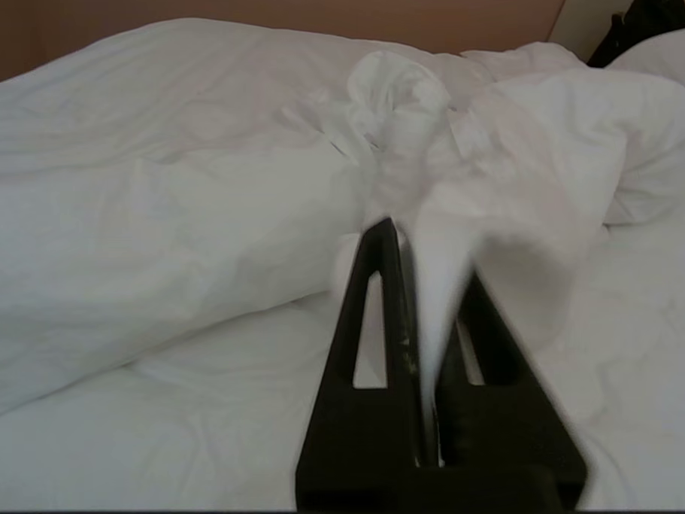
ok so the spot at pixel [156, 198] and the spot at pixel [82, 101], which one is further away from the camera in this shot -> The spot at pixel [82, 101].
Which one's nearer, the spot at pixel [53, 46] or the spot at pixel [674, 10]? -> The spot at pixel [674, 10].
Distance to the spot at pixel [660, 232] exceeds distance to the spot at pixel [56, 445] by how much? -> 41 cm.
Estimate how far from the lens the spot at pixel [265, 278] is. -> 57 cm.
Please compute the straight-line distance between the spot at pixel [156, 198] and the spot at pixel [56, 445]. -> 27 cm.
